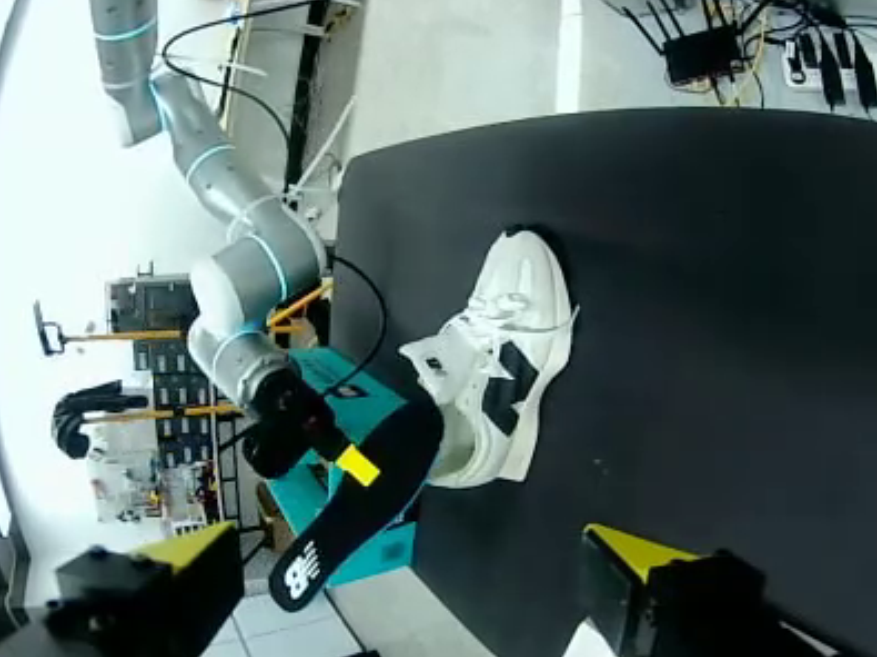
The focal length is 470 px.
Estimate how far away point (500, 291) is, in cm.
45.8
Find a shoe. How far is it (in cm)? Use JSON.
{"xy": [491, 362], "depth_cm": 45.4}
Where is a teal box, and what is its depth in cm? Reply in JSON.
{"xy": [363, 402], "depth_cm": 71.0}
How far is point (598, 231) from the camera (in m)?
0.42
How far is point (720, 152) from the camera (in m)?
0.30
